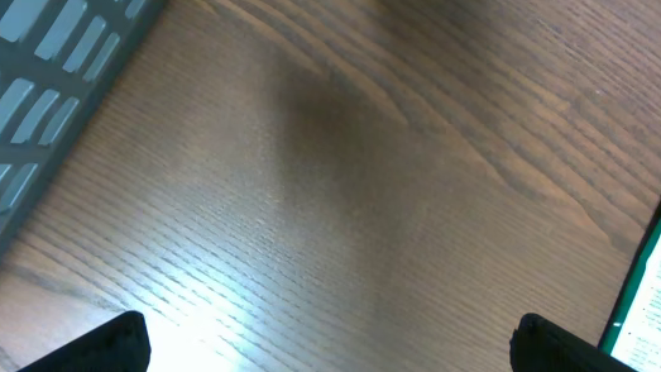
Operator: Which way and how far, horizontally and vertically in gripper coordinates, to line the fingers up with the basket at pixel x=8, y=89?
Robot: left by 11.0 cm, up by 4.2 cm
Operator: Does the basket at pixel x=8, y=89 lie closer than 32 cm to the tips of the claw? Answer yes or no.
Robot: yes
